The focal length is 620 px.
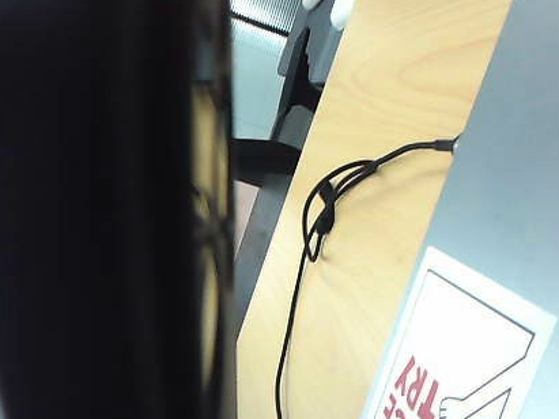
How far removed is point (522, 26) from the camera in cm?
24.8

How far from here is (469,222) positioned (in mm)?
241

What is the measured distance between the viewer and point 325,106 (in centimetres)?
60.1

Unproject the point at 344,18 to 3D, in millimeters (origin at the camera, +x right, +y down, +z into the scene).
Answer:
(235, -691, 2266)

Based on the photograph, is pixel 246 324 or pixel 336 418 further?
pixel 246 324

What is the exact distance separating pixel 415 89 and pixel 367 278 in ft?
0.403

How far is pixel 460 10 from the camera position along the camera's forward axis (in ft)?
1.201

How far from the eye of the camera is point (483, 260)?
0.739 ft

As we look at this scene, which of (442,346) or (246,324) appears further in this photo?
(246,324)

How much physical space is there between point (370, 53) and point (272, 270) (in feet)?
0.740

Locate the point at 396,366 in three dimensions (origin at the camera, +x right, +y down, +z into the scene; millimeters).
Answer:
(49, 66, 263)

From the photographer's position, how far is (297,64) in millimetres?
1634

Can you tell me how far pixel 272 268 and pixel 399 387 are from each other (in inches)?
14.21

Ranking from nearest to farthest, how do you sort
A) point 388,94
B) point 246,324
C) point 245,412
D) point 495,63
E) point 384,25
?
point 495,63 < point 388,94 < point 384,25 < point 245,412 < point 246,324

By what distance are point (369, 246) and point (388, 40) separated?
0.179 metres

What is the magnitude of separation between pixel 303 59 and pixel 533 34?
1.442 meters

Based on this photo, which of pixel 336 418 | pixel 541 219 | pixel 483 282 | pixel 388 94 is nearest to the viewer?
pixel 541 219

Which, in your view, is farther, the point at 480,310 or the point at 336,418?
the point at 336,418

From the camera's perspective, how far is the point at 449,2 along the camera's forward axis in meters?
0.386

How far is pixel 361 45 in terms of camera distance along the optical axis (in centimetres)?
54.9

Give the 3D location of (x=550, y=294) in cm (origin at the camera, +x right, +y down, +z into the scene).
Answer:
(7.9, 2.5, 18.7)

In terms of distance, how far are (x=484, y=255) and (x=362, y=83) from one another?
30.9 cm

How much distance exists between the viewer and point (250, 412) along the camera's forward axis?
53.5cm
